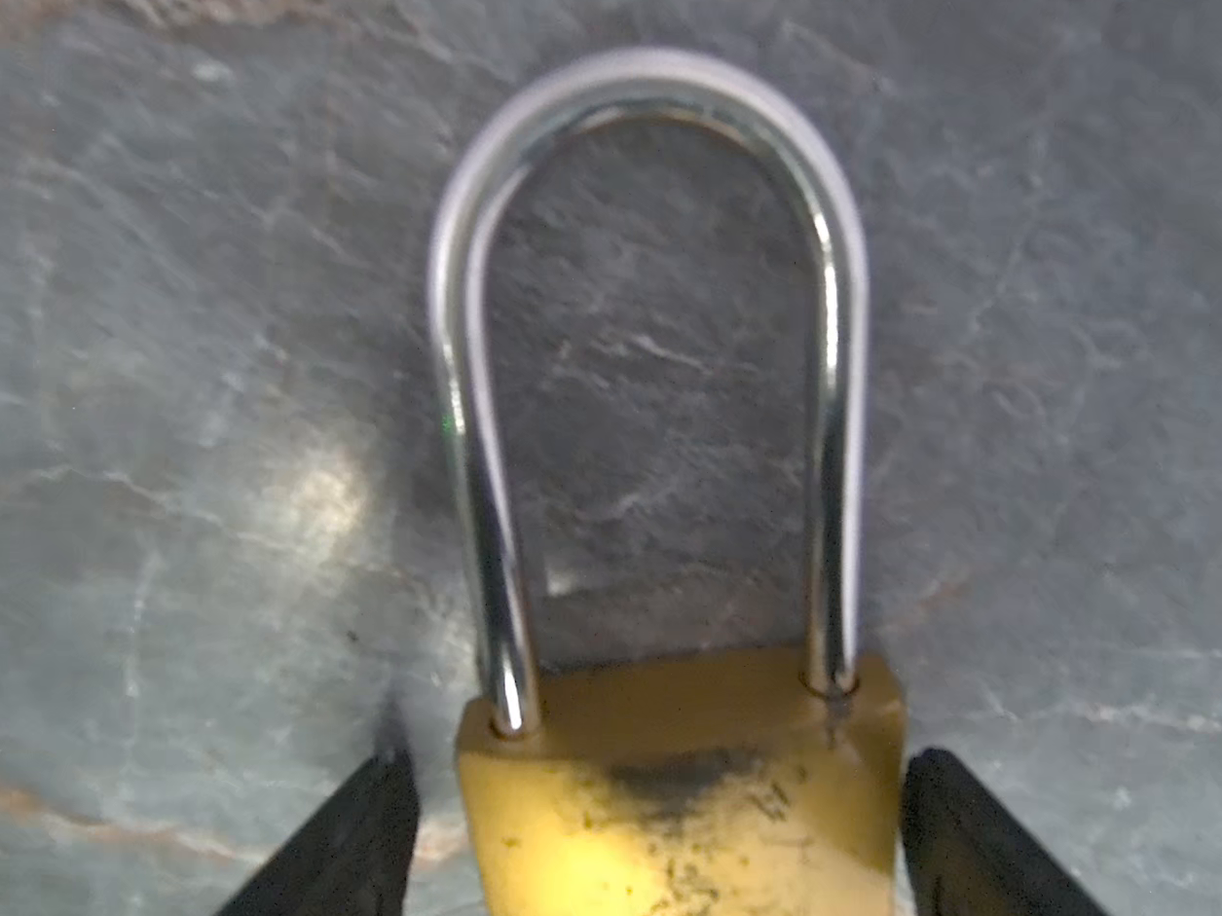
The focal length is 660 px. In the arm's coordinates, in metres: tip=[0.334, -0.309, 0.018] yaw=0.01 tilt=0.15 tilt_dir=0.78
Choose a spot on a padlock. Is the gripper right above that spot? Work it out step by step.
Padlock: pixel (681, 797)
Spot straight below the gripper: (639, 801)
Gap right in the image ≈ 0.004 m
Gap up in the image ≈ 0.011 m
Image right, in the arm's axes = (cos(yaw), sin(yaw)) = (cos(0.01), sin(0.01)) = (1.000, 0.010)
Image up, in the arm's axes = (-sin(yaw), cos(yaw)) = (-0.010, 1.000)
Move = gap right * image right + gap up * image up = 0.004 * (1.000, 0.010) + 0.011 * (-0.010, 1.000) = (0.004, 0.011) m
Target = tip + move = (0.334, -0.309) + (0.004, 0.011) = (0.338, -0.298) m
Length of the move = sqrt(0.004^2 + 0.011^2) = 0.012 m
Lined up (within 0.02 m)? 0.012 < 0.02, so yes
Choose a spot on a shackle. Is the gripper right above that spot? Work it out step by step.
Shackle: pixel (623, 83)
Spot straight below the gripper: (639, 801)
Gap right in the image ≈ 0.000 m
Gap up in the image ≈ 0.088 m
Image right, in the arm's axes = (cos(yaw), sin(yaw)) = (cos(0.01), sin(0.01)) = (1.000, 0.010)
Image up, in the arm's axes = (-sin(yaw), cos(yaw)) = (-0.010, 1.000)
Move = gap right * image right + gap up * image up = 0.000 * (1.000, 0.010) + 0.088 * (-0.010, 1.000) = (-0.001, 0.088) m
Target = tip + move = (0.334, -0.309) + (-0.001, 0.088) = (0.333, -0.221) m
Length of the move = sqrt((-0.001)^2 + 0.088^2) = 0.088 m
Lined up (within 0.02 m)? 0.088 >= 0.02, so no
